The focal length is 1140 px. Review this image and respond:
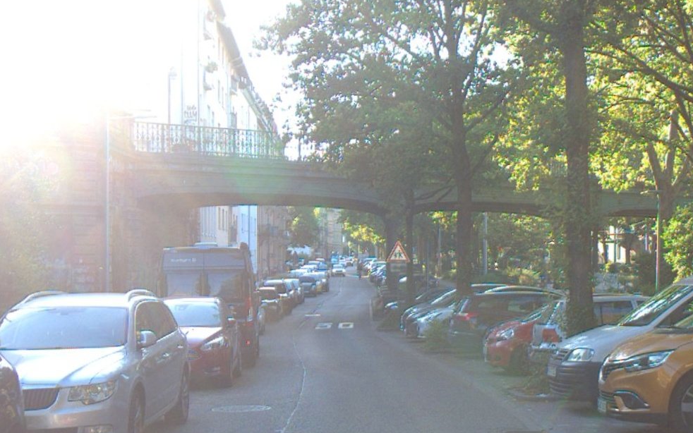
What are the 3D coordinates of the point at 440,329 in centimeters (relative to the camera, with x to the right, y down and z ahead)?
(240, 276, 2894)

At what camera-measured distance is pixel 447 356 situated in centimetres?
2723

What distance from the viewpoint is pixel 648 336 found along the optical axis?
1203 cm

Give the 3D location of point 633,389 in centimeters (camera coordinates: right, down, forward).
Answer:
(293, 169, 1146)

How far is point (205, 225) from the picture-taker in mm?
67668

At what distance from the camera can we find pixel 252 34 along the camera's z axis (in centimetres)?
2599

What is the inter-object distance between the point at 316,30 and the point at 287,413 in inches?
674

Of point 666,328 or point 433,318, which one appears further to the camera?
point 433,318

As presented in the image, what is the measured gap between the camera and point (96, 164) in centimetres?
3967

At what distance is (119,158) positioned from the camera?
42534mm

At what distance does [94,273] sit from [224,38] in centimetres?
4228

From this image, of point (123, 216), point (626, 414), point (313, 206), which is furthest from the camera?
point (313, 206)

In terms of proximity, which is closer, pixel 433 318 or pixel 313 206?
pixel 433 318

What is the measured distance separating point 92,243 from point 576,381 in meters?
28.1

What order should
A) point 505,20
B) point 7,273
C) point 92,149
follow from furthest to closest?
1. point 92,149
2. point 7,273
3. point 505,20

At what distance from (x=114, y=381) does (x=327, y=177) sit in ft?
131

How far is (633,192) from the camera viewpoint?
61566 mm

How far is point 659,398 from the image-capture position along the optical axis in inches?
444

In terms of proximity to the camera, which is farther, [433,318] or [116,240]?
[116,240]

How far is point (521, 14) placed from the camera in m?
17.1

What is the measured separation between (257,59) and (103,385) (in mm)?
19567

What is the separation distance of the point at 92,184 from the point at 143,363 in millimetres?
29588

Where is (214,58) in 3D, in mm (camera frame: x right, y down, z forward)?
(-8437, -9715, 74618)
